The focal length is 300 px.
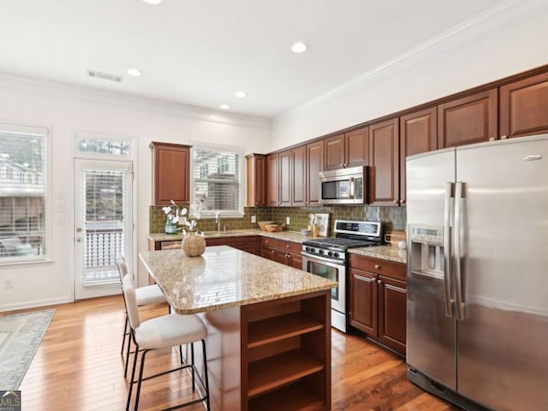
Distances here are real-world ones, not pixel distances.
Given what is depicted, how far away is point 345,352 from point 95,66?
13.9ft

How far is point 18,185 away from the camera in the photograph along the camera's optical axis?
12.9 ft

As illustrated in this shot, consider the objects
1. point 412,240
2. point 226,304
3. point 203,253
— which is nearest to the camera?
point 226,304

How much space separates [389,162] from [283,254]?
6.39 ft

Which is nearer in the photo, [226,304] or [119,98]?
[226,304]

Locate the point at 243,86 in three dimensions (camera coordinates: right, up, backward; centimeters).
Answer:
(-44, 167, -416)

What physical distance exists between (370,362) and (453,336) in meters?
0.86

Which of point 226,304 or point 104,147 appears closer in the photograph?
point 226,304

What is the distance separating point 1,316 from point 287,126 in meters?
4.94

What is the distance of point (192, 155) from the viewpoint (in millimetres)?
5071

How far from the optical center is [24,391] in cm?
220

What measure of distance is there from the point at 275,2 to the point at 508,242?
241 centimetres

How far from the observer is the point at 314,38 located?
2.96 metres

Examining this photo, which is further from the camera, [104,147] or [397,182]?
[104,147]

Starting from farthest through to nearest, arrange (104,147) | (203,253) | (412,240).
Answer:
(104,147), (203,253), (412,240)

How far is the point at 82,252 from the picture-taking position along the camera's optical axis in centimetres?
429

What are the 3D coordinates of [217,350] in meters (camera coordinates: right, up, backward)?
(-0.36, -0.91, -1.85)

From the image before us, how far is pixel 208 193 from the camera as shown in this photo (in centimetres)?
526

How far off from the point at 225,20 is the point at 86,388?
3251 millimetres

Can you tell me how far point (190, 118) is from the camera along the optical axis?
5036 millimetres

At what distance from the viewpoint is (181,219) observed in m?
4.67

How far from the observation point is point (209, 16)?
8.56 feet

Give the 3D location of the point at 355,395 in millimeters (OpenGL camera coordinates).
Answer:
(602, -1402, -2217)
